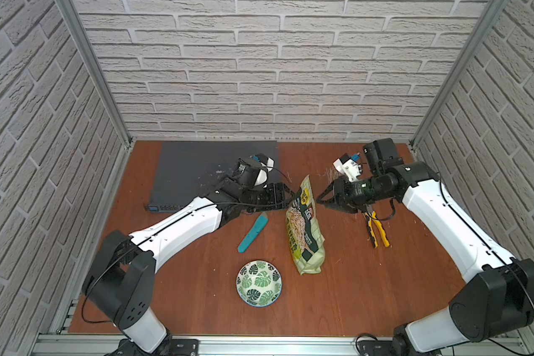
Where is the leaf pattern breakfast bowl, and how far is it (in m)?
(258, 282), 0.862 m
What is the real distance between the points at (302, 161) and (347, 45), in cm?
43.2
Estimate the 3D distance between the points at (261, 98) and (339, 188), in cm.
52.5
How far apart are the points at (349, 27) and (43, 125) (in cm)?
89.4
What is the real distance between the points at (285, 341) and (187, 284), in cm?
30.7
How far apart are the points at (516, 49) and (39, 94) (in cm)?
123.1
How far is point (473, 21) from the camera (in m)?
0.896
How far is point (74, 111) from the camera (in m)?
0.916
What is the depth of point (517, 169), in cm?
78.0
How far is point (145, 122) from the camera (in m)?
1.210
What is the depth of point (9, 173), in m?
0.674
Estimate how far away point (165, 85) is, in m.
1.070
